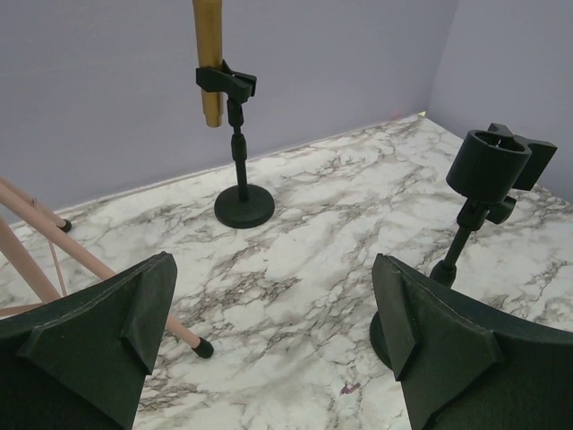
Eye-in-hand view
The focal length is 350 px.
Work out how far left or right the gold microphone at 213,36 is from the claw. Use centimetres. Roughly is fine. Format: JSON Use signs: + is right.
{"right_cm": -9}

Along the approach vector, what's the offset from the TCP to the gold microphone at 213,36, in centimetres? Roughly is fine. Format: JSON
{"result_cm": 39}

